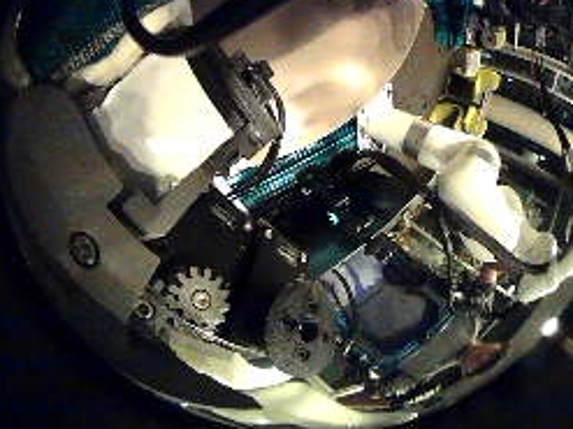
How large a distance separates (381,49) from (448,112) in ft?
9.190

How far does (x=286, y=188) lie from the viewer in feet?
1.389

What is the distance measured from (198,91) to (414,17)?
455mm

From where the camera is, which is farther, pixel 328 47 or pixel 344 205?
pixel 344 205

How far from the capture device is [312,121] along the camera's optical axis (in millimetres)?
244

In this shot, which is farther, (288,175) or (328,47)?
(288,175)

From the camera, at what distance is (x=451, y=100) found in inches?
63.86

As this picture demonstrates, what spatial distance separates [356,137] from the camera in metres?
0.401

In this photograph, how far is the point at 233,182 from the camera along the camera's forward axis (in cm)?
34.5

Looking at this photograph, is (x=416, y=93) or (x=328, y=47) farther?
(x=416, y=93)

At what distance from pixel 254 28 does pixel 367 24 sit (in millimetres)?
197

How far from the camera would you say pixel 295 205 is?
0.460m

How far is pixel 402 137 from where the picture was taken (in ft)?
0.976

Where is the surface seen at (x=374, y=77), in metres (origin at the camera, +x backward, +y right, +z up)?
(-0.223, 0.164, 0.232)

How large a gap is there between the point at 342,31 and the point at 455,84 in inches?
131.07

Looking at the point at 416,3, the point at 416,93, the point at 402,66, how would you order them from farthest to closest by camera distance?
the point at 416,93 > the point at 402,66 > the point at 416,3

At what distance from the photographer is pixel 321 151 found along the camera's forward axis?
38.5cm

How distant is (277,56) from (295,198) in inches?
13.12

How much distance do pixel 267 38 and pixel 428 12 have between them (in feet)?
7.242

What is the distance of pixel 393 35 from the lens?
0.164 metres

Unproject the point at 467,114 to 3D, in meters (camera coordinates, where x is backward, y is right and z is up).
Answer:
(-1.706, 3.100, 1.212)

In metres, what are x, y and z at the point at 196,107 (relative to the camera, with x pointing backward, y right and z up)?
(-0.170, -0.112, 0.110)

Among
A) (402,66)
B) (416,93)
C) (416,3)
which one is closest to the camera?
(416,3)
